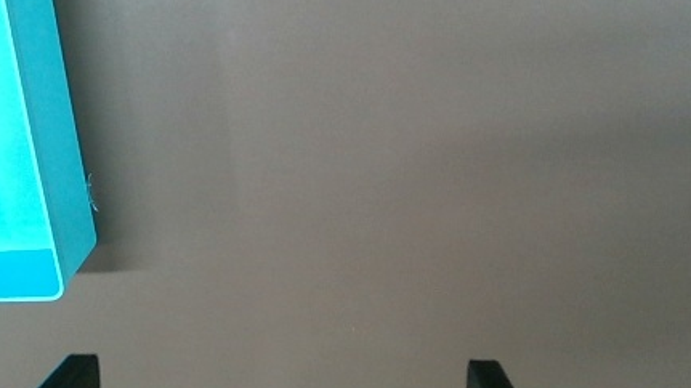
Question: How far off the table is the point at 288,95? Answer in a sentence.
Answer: The point at 288,95 is 0.0 centimeters above the table.

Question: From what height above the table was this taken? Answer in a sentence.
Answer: The lens's height over the table is 60.7 centimeters.

